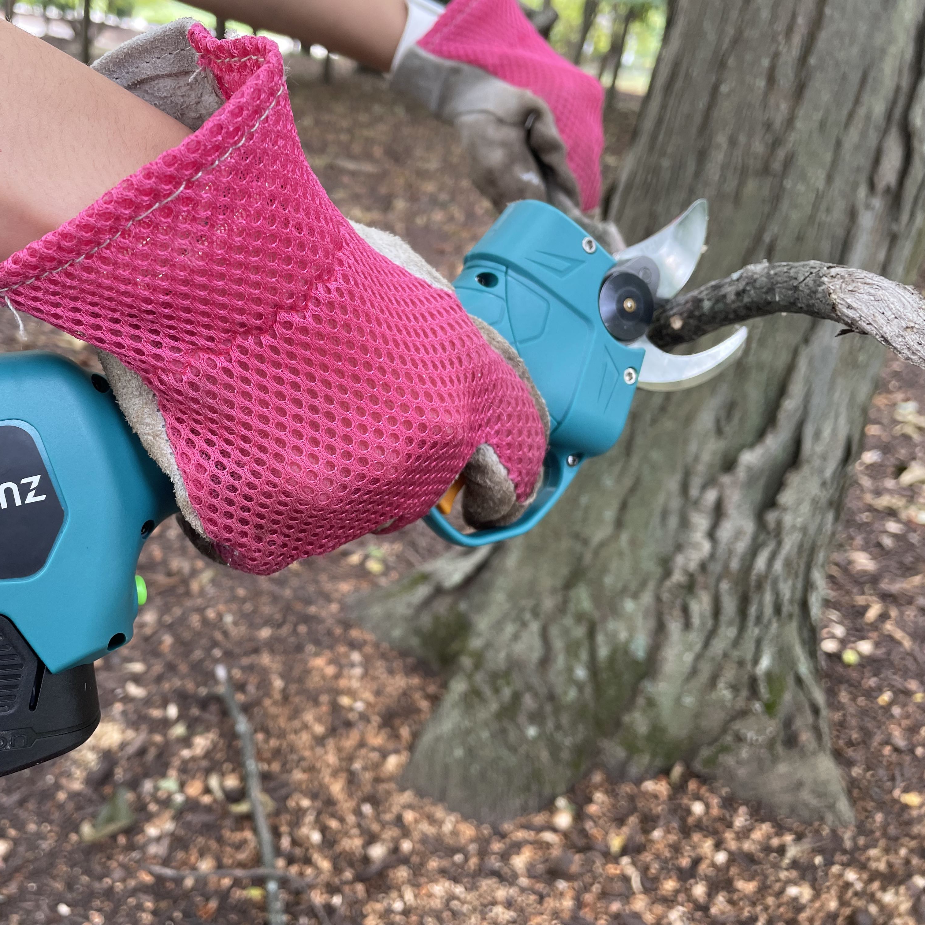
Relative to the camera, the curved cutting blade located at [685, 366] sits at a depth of 40.1 centimeters.
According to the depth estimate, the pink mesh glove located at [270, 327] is 30.4 centimeters from the camera.
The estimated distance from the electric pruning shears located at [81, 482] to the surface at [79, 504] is 0.6 centimeters.
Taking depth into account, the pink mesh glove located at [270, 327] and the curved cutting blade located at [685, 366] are 17.7 centimeters apart.
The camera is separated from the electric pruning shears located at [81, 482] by 31.5 centimeters.
